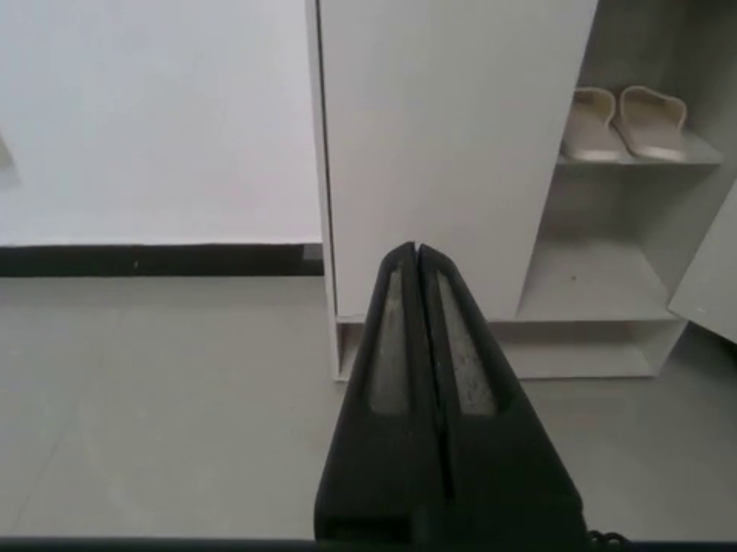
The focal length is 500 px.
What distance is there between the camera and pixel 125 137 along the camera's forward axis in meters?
0.800

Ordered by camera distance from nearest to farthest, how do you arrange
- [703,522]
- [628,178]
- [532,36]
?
1. [532,36]
2. [703,522]
3. [628,178]

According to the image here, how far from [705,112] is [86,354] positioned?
98.8 centimetres

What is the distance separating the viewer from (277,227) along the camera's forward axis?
2.986ft

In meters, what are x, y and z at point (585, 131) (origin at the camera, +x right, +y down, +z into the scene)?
(0.272, -0.182, 0.625)

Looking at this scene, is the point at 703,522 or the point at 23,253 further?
the point at 23,253

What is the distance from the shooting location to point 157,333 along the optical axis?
0.865 meters

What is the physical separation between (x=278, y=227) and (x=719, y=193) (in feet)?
2.193

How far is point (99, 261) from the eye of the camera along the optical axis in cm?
94.3

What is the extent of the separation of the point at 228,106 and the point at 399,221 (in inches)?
14.66

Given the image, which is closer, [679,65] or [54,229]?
[679,65]

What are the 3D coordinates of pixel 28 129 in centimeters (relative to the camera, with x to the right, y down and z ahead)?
(-53.2, -22.9, 78.8)

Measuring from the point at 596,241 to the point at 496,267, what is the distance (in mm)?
302

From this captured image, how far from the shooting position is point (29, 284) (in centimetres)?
94.8

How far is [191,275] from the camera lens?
0.964m

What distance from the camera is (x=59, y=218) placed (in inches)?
35.08

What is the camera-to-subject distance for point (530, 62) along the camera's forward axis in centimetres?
46.6

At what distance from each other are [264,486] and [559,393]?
46.3cm

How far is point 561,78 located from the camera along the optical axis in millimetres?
476

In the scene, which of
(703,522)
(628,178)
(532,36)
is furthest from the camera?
(628,178)

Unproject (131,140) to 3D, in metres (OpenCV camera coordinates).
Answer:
(-0.378, -0.216, 0.803)

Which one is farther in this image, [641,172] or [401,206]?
[641,172]

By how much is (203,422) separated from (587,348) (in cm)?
61.4
